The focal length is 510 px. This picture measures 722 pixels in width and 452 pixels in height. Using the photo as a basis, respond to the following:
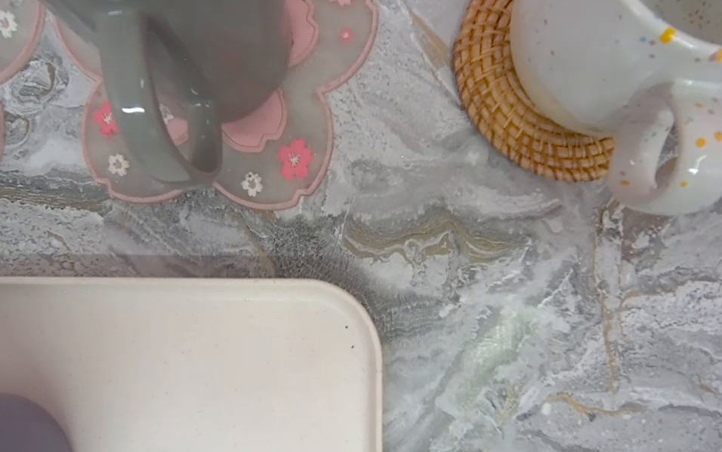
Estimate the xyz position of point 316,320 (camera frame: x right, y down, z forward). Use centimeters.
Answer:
(-2.1, 4.2, 23.4)

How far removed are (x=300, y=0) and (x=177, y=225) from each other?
0.117 metres

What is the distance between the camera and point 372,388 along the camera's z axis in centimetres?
22.6

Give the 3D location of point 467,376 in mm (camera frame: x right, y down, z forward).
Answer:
(50, 66, 236)

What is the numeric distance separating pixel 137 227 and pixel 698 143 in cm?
22.4

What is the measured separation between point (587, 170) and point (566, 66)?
0.221ft

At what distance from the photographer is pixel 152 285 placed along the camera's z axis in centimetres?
22.5

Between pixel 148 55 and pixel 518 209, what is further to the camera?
pixel 518 209

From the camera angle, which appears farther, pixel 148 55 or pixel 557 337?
pixel 557 337

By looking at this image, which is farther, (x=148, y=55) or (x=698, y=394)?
(x=698, y=394)

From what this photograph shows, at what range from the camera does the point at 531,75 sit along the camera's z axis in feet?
0.708

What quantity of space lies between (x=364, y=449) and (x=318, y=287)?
7.3 centimetres

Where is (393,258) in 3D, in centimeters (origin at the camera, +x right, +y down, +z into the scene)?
(1.5, 1.5, 24.2)

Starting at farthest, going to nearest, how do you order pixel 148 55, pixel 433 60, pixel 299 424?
pixel 433 60 → pixel 299 424 → pixel 148 55

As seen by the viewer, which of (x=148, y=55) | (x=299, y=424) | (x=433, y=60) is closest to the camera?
(x=148, y=55)

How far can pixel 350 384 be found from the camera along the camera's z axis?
0.760 ft

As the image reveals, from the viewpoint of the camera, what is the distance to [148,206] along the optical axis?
24.3 cm

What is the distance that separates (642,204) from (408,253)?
100 mm

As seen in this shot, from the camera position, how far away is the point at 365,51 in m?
0.250

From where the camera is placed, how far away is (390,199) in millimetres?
245

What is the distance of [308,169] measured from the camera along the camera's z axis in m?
0.244

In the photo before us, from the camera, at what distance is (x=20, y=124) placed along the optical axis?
24.7 cm

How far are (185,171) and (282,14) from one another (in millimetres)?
85
